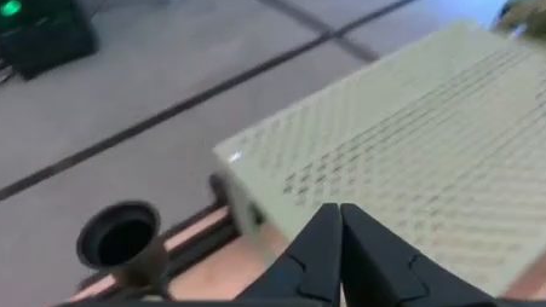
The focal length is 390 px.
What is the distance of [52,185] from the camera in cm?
165.5

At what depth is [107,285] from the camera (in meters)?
0.39

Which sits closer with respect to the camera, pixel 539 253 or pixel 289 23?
pixel 539 253

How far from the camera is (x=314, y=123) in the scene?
1.136ft

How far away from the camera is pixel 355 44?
2086 millimetres

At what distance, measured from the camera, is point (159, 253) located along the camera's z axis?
171mm

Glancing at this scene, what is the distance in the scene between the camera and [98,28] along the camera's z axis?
101.72 inches

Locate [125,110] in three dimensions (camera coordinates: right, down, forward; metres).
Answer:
(-0.705, -0.207, 1.946)

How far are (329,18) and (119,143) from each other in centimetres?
137.0

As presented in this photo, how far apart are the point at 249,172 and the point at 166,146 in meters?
1.48

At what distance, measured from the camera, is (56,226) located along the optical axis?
1507 millimetres

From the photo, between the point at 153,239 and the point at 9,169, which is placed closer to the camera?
the point at 153,239

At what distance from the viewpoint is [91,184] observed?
1.63 m

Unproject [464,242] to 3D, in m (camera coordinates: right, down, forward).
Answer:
(0.125, 0.058, 0.246)

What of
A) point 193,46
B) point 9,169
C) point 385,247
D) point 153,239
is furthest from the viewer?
point 193,46

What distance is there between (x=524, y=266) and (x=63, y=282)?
4.721 feet

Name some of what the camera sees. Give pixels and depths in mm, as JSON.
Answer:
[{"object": "black candle stick holder", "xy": [124, 241], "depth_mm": 174}]

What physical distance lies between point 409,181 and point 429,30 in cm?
209.3
